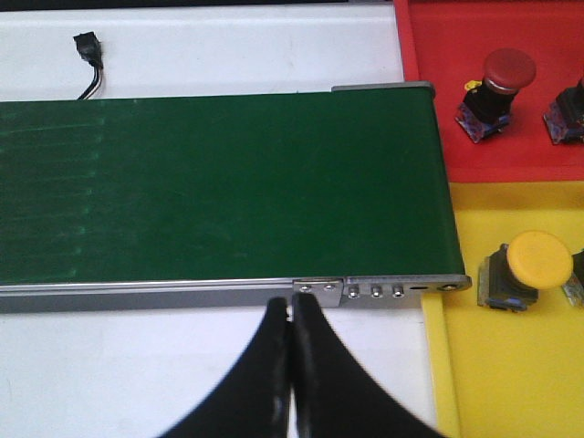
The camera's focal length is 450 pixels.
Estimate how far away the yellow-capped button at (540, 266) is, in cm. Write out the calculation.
Physical size ≈ 3.7 cm
Endpoints: (540, 231), (540, 288)
Size in pixels = 288 - 231 = 57 px
Distance from the camera = focal length * physical size / size in pixels = 450 * 3.7 / 57 = 29.2 cm
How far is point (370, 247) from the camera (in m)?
0.295
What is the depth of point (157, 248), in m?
0.300
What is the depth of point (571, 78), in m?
0.430
